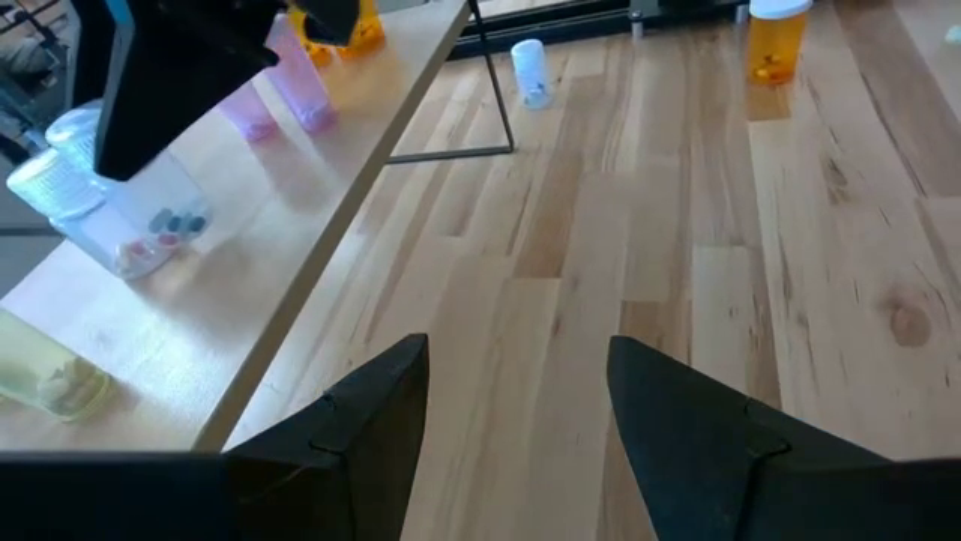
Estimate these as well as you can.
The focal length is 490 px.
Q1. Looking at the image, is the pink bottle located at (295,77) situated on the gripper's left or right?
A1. left

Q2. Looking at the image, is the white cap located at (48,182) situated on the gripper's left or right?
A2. left

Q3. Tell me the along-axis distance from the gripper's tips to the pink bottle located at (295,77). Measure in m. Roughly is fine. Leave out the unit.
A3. 0.20

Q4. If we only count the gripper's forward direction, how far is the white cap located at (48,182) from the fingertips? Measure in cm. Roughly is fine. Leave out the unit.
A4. 11

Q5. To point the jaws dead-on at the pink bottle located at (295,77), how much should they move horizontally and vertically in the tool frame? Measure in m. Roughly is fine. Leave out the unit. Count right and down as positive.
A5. [-0.12, -0.07]

